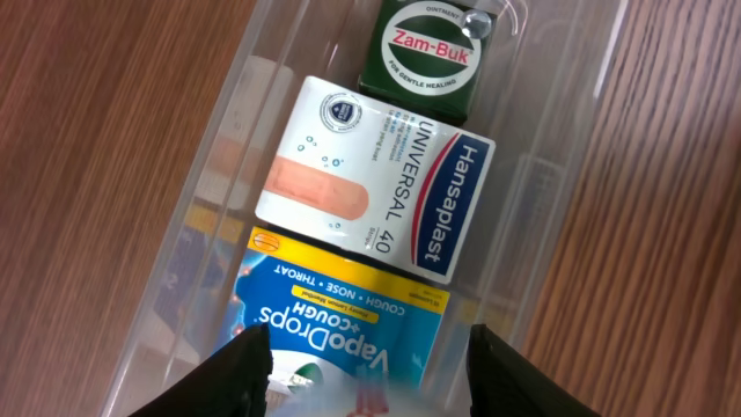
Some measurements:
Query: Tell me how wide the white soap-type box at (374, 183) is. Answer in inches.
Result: 4.1 inches
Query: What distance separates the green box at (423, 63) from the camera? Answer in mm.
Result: 207 millimetres
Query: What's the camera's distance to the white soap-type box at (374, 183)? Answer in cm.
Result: 19.3 centimetres
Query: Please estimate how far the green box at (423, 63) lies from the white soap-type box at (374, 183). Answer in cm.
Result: 7.4 centimetres
